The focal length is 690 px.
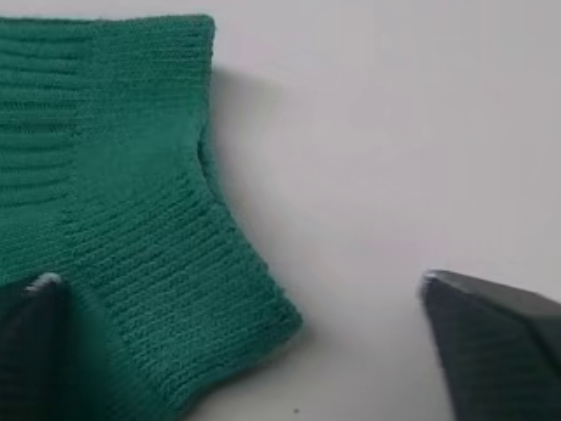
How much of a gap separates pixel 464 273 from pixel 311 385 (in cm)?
2.8

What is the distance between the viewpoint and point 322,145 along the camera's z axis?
11.1 centimetres

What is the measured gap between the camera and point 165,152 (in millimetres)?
107

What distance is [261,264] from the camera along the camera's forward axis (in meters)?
0.10

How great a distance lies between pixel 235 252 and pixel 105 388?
27 mm

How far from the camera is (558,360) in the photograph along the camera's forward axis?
73 mm

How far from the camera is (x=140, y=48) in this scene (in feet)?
0.38

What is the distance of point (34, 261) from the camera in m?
0.10

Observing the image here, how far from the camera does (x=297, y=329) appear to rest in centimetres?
9.8

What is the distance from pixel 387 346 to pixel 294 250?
19mm

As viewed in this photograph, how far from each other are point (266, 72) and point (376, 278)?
41 millimetres

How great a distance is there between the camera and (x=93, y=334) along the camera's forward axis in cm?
9.7

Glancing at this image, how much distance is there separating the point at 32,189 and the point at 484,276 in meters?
0.07

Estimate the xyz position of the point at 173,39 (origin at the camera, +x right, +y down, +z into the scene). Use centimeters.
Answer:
(-1.9, -3.0, 11.8)

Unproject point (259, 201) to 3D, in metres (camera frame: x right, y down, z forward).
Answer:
(-0.003, -0.001, 0.107)

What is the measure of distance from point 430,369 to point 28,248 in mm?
63

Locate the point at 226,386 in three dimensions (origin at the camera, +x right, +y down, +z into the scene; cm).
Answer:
(-0.8, 2.6, 9.9)

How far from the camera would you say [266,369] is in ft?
0.33
